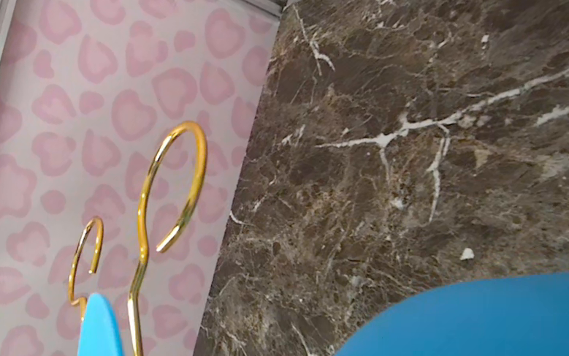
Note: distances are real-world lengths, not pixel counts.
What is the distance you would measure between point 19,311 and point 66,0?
0.429 meters

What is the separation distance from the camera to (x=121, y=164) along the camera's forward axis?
71.2 centimetres

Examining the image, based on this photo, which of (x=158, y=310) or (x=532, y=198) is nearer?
(x=532, y=198)

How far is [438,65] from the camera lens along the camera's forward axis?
0.524 metres

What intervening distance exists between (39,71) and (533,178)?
22.40 inches

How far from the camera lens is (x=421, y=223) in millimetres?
486

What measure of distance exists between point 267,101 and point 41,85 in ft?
1.074

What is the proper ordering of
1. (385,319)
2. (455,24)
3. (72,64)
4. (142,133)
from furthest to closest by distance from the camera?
(142,133) → (72,64) → (455,24) → (385,319)

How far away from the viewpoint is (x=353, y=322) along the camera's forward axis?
0.511m

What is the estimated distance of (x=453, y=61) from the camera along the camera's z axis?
51.3 cm

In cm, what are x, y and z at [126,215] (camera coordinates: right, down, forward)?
(-24.0, 5.4, 72.1)

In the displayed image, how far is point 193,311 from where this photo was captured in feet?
2.604

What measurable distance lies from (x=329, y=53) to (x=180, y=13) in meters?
0.246

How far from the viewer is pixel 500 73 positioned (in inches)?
18.60

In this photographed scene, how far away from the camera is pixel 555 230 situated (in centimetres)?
40.4

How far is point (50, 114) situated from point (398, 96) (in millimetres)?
445

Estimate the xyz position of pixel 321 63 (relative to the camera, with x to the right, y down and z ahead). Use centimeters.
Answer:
(3.7, -13.4, 66.7)

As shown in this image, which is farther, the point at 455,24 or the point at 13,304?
the point at 13,304

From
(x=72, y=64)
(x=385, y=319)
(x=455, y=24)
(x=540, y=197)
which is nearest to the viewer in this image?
(x=385, y=319)

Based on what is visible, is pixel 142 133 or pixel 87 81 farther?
pixel 142 133

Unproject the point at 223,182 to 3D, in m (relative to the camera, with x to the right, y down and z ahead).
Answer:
(-0.104, 0.007, 0.812)

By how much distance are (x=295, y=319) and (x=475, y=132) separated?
0.811ft

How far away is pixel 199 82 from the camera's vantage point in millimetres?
778
